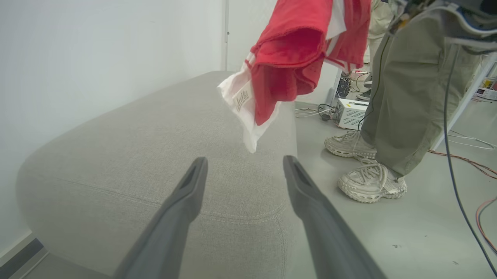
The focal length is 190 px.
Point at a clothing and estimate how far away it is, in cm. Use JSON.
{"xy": [402, 125], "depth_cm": 58.9}
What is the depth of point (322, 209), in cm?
7.1
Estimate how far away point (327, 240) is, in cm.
6.2
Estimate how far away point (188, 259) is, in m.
0.279
